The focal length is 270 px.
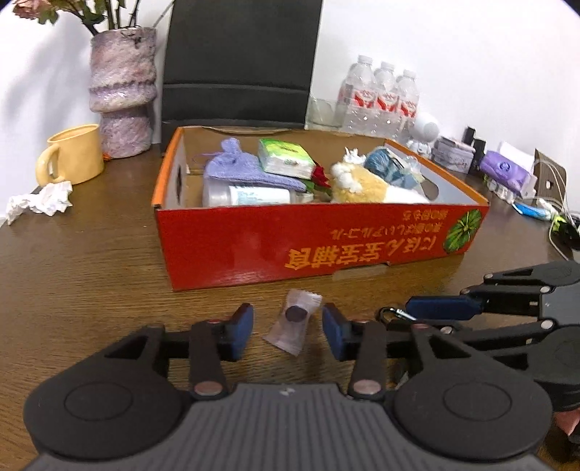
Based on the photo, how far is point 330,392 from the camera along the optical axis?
58 millimetres

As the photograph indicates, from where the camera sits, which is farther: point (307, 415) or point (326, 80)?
point (326, 80)

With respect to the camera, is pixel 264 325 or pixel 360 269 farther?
pixel 360 269

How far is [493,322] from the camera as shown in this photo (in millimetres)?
193

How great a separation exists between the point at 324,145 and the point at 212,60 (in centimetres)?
23.2

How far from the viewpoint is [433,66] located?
0.523 metres

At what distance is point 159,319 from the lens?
0.166m

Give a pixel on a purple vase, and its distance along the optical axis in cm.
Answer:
(123, 91), 32.9 cm

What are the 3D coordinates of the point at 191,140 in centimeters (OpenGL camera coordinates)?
(-12.9, 13.6, -32.4)

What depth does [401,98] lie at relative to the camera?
52.3cm

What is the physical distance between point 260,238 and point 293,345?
0.237ft

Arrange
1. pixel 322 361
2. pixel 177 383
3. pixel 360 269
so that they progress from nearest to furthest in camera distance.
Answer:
pixel 177 383
pixel 322 361
pixel 360 269

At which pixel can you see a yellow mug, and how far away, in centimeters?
(73, 154), 28.5 centimeters

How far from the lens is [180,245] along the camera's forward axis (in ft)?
0.530

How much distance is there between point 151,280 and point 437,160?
2.505 feet

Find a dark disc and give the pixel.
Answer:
(294, 324)

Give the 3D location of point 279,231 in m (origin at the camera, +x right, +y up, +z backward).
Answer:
(-0.006, 0.007, -0.177)

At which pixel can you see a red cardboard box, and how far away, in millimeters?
[319, 243], 195 millimeters

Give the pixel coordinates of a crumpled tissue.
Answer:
[42,201]

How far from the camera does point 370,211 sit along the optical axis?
7.41 inches

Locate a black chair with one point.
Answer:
(239,62)

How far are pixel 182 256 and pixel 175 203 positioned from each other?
0.227 ft

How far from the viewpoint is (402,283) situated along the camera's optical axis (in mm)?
227
